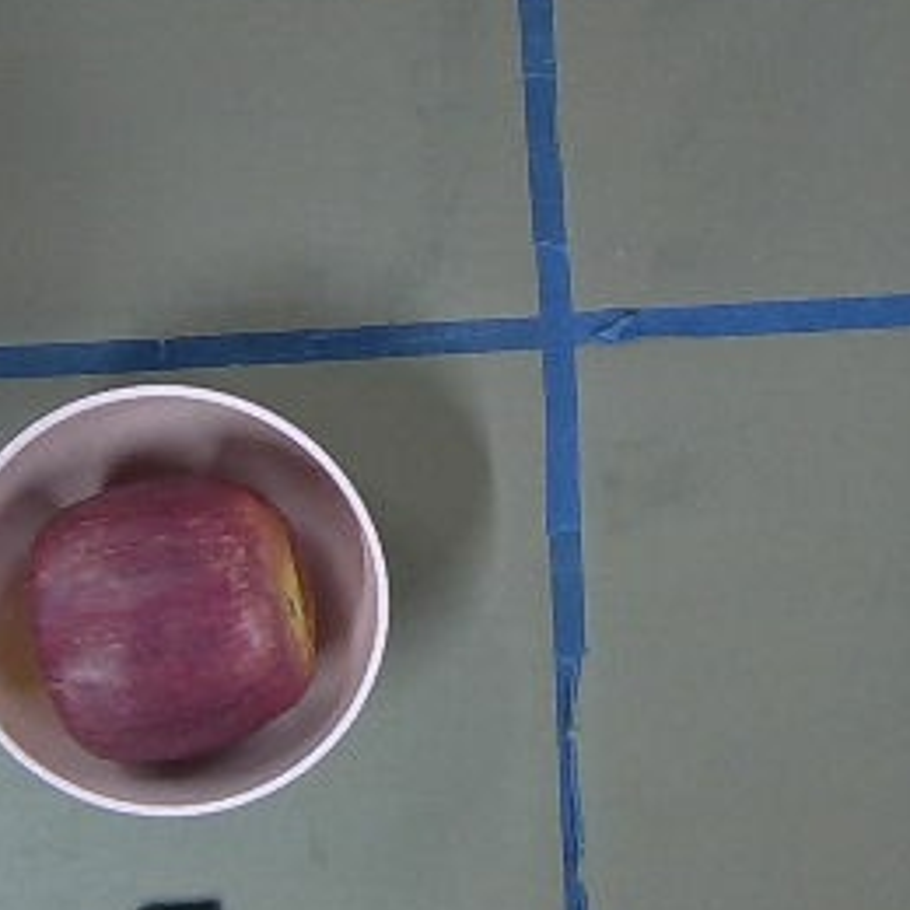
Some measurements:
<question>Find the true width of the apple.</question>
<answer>0.071 m</answer>
